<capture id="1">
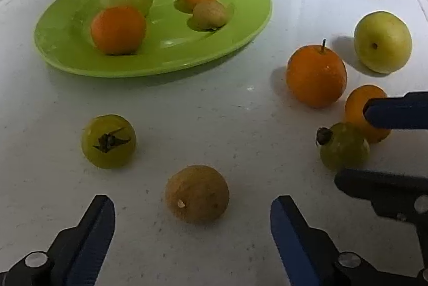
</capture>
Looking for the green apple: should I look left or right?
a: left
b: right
b
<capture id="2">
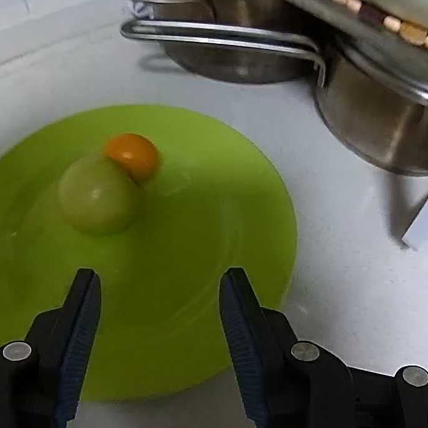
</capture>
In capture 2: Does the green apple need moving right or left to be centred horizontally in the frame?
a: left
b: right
b
